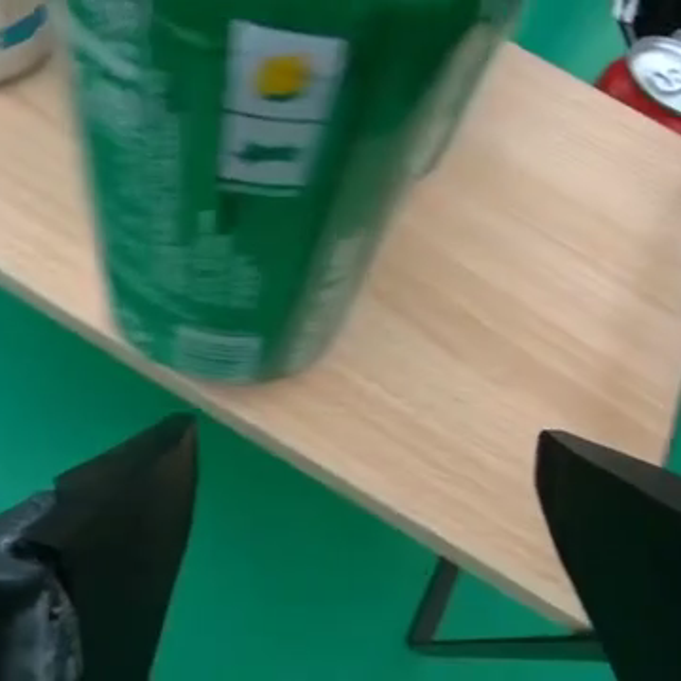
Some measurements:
Operator: To guard the red can at column 666, row 78 against a sideways collision with the green can at column 261, row 104, on which side of the red can at column 666, row 78 should a bumper go, right or left?
Robot: Left.
Operator: Which direction, left or right in the image, do you nudge the red can at column 666, row 78 to move it nearer the green can at column 261, row 104?
Robot: Left.
Operator: In a depth visualization where nearer surfaces are drawn brighter, which would appear brighter, the red can at column 666, row 78 or the green can at column 261, row 104?
Robot: The green can.
Operator: For a narrow frame that holds only half the photo, left or right, which half should go in so the part of the wooden board at column 523, row 328 is included?
Robot: Right.
